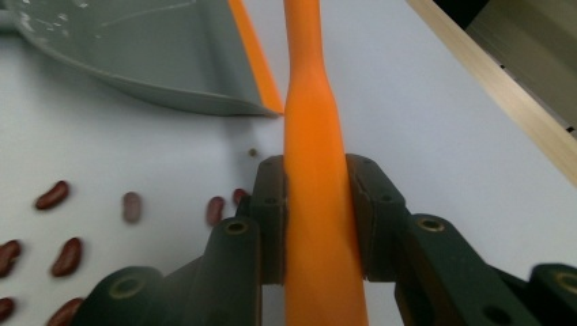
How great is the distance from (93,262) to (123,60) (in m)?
0.138

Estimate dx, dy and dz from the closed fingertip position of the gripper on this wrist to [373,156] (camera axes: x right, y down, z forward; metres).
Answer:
(0.048, -0.010, 0.086)

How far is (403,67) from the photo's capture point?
27.2cm

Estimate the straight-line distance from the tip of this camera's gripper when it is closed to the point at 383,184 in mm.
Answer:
35

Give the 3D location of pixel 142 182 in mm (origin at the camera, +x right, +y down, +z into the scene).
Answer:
(-76, 11, 153)

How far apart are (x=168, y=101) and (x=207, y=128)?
27 millimetres

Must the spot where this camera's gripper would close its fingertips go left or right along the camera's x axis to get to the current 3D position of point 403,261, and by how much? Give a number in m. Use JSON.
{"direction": "right", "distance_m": 0.018}

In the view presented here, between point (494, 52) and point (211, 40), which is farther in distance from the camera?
point (494, 52)

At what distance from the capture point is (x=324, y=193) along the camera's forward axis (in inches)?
3.33

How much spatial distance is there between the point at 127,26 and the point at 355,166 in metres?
0.218

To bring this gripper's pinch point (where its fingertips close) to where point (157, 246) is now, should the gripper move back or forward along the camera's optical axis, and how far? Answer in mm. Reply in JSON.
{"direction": "forward", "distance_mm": 24}

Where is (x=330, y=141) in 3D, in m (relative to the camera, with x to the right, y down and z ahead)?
(0.013, -0.006, 0.091)

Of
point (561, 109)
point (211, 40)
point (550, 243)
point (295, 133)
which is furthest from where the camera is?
point (561, 109)

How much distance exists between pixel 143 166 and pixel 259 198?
0.108 metres

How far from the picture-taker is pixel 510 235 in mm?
183

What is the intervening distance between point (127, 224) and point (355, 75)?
20.1 cm

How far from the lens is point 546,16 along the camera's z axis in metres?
1.058

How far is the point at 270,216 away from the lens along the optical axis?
2.93 inches

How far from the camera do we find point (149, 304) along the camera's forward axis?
0.172 feet

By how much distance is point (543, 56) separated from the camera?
108.3cm

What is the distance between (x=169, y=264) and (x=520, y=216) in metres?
0.216

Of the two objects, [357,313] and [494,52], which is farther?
[494,52]

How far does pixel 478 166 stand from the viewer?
215mm

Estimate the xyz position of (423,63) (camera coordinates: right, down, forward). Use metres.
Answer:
(0.131, -0.096, 0.284)

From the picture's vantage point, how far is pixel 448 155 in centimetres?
21.4

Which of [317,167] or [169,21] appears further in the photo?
[169,21]

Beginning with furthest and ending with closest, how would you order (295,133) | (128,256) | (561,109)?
(561,109), (128,256), (295,133)
